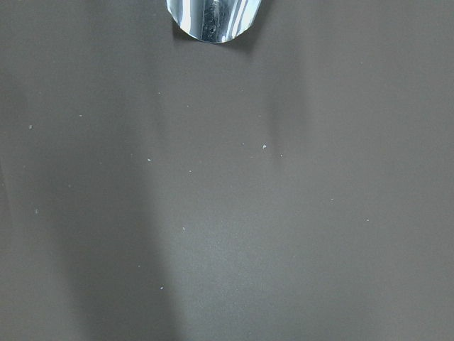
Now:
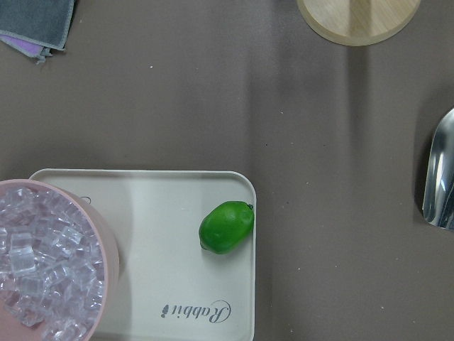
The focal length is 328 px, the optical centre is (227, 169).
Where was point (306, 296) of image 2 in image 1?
[48, 163]
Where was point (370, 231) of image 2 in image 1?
[119, 60]
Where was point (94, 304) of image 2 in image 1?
out of view
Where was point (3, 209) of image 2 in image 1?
out of view
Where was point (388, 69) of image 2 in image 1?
out of view
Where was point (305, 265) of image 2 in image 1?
[38, 121]
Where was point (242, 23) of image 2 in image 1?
out of view
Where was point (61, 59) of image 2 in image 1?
out of view
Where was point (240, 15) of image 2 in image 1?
out of view
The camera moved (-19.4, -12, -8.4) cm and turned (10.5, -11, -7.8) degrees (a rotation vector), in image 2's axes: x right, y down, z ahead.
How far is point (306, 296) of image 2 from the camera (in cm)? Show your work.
Match in image 1: (48, 163)
Lens distortion: small
With the camera's turn undone = (48, 163) rotated by (-10.5, 11, 7.8) degrees = (120, 203)
Parallax in x = 120 - 306 = -186 px
Pixels from centre = 120 - 227 = -107 px
Depth = (focal length * move right - pixels from centre * move ahead) / parallax = (328 * (-19.4) - (-107) * (-8.4)) / (-186) = (-6363.2 - 898.8) / (-186) = -7262 / (-186) = 39.0 cm
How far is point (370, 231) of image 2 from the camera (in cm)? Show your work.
Match in image 1: (119, 60)
Lens distortion: small
With the camera's turn undone = (119, 60) rotated by (-10.5, 11, 7.8) degrees = (199, 118)
Parallax in x = 199 - 370 = -171 px
Pixels from centre = 199 - 227 = -28 px
Depth = (focal length * move right - pixels from centre * move ahead) / parallax = (328 * (-19.4) - (-28) * (-8.4)) / (-171) = (-6363.2 - 235.2) / (-171) = -6598.4 / (-171) = 38.6 cm
